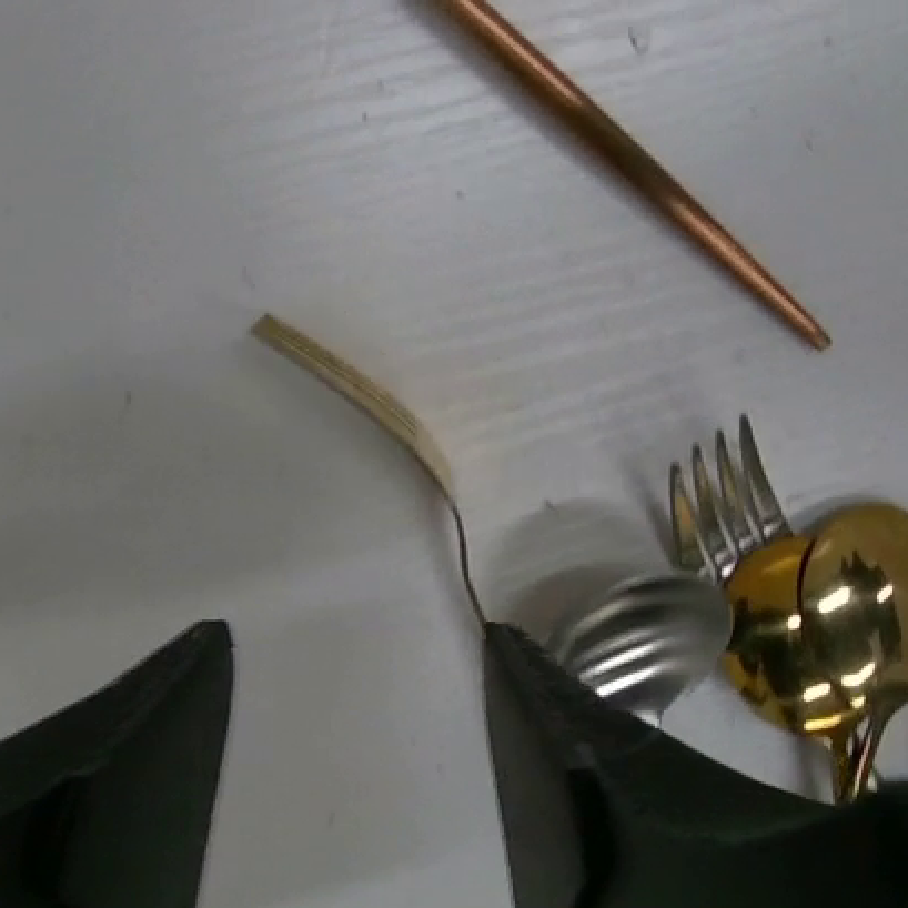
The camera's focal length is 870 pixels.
1. how far is the hand from the silver spoon at (649, 638) at the finger tips
Measure in inches.
Approx. 2.7in
